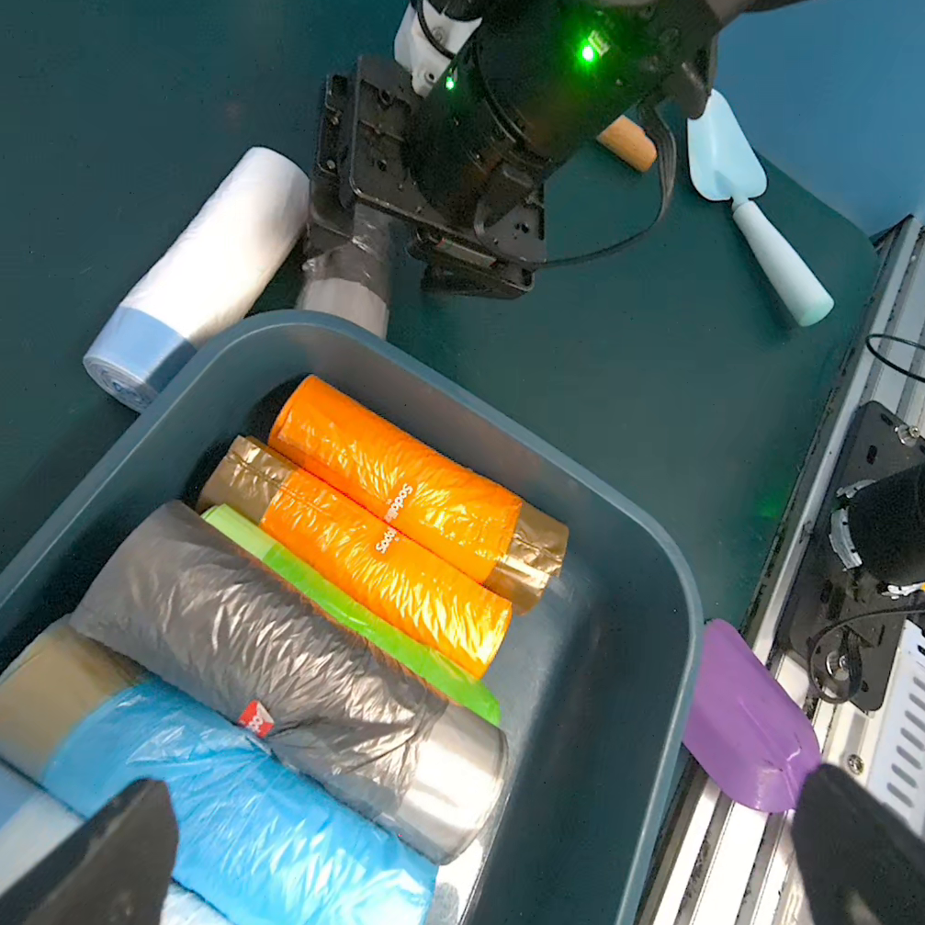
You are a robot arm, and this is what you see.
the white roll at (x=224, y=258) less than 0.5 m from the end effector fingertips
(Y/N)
Y

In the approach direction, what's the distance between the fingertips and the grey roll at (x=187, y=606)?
about 93 mm

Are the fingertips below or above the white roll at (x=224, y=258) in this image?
below

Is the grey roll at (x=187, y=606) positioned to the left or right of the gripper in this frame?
left

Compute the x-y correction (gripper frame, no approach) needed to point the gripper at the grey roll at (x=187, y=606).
left by 94 mm / down by 49 mm

